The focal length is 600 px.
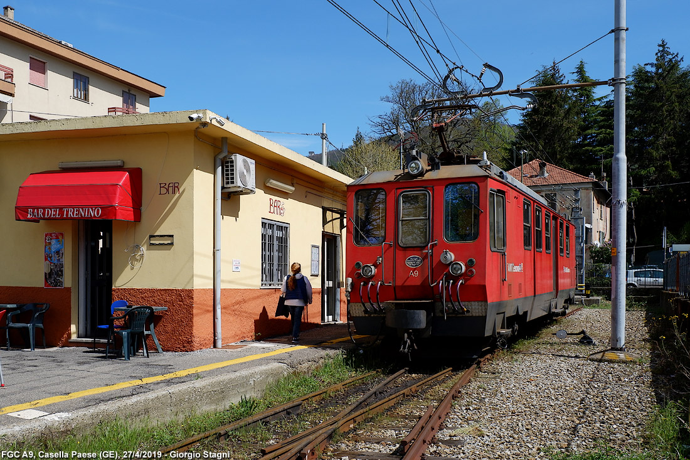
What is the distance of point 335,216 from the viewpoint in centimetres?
1623

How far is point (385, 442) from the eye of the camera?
5.71 metres

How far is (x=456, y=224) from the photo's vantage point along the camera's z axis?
9.25 meters

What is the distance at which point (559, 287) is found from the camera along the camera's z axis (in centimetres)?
1502

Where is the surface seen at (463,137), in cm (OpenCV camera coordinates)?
(679, -533, 3472)

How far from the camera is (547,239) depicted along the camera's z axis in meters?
13.1

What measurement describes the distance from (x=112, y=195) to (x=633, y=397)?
8000 mm

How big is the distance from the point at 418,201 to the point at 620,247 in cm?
395

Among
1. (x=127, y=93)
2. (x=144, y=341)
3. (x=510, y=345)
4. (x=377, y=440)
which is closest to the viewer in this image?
(x=377, y=440)

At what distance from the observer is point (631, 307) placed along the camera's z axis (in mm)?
23500

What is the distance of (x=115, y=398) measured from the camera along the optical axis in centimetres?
598

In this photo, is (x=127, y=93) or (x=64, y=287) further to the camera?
(x=127, y=93)

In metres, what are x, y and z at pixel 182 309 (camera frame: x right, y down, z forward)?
(-2.66, 1.30, 9.91)

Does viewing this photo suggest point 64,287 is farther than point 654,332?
No

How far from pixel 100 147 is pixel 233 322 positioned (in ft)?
12.7

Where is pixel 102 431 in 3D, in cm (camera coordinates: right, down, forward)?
(-217, 180, 541)

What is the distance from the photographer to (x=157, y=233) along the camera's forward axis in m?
10.2

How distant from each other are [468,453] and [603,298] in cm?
2500

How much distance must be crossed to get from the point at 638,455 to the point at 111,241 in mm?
8802

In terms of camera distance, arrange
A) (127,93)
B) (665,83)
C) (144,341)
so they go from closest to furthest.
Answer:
1. (144,341)
2. (127,93)
3. (665,83)

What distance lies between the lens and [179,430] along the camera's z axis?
19.7 ft

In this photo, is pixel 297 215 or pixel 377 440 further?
pixel 297 215

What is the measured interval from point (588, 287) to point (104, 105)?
26928 millimetres
